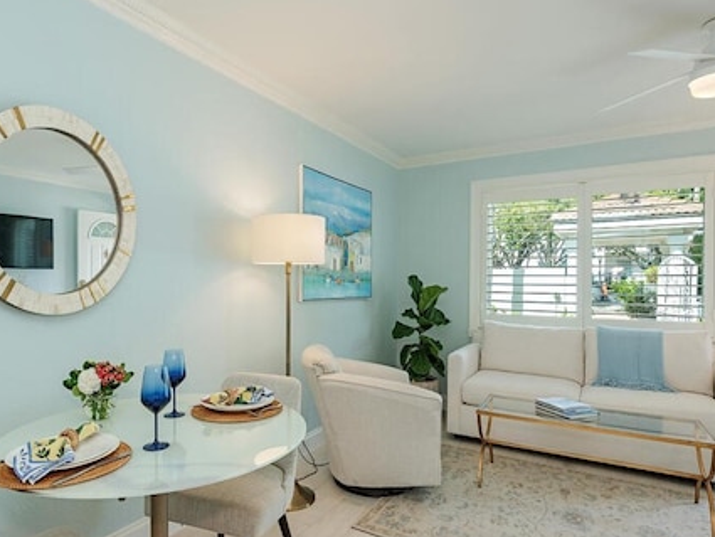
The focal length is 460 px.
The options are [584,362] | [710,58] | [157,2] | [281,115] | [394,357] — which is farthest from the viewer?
[394,357]

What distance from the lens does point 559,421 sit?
109 inches

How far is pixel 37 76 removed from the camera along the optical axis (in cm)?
163

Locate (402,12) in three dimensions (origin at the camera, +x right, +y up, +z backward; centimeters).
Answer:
(19, 120, -223)

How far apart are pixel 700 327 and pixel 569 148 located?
5.70 ft

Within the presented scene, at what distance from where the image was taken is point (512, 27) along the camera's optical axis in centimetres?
242

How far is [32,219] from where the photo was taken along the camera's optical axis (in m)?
1.59

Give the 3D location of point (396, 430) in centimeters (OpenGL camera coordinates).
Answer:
(19, -87, -247)

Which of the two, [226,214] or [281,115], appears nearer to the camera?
[226,214]

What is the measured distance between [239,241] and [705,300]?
11.7 feet

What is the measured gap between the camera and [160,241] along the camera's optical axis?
2.13 m

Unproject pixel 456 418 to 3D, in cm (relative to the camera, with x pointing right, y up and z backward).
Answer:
(74, -117, -363)

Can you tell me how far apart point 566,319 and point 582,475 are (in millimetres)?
1480

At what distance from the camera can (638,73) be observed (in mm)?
3004

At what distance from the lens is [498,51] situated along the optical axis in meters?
2.66

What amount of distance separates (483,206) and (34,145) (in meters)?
3.79

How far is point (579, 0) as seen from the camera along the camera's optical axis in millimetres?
2227

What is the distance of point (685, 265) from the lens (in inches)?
153

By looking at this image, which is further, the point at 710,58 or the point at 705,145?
the point at 705,145

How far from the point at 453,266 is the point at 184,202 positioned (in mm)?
2980

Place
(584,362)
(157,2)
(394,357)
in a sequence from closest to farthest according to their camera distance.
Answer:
(157,2)
(584,362)
(394,357)

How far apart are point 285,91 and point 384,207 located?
1.79m

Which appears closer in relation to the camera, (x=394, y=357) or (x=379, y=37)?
(x=379, y=37)
